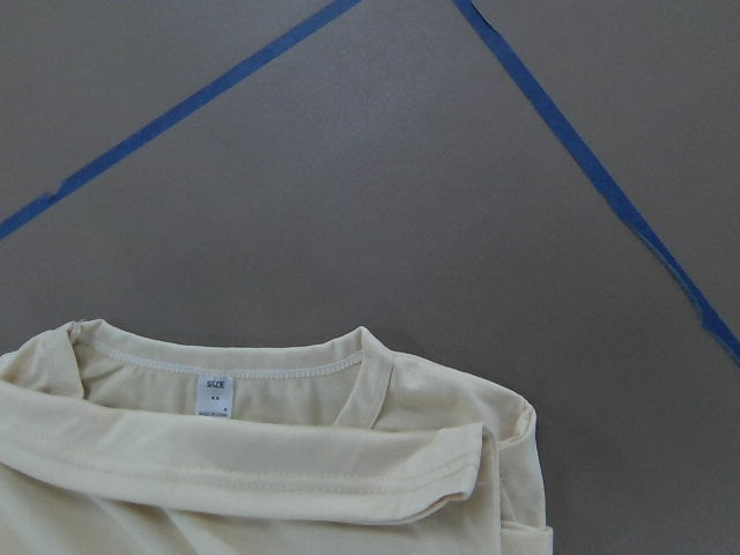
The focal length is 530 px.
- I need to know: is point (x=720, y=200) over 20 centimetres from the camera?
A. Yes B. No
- A.
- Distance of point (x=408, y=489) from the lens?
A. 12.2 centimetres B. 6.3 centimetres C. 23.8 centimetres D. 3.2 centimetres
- C.
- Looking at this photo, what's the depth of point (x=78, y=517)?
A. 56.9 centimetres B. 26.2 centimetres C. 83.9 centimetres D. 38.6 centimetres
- B.
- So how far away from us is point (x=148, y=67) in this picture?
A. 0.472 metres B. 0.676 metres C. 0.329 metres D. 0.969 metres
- C.
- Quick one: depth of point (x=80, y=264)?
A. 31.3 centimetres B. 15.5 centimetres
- A.
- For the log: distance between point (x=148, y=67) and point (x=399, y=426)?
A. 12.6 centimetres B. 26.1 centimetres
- B.
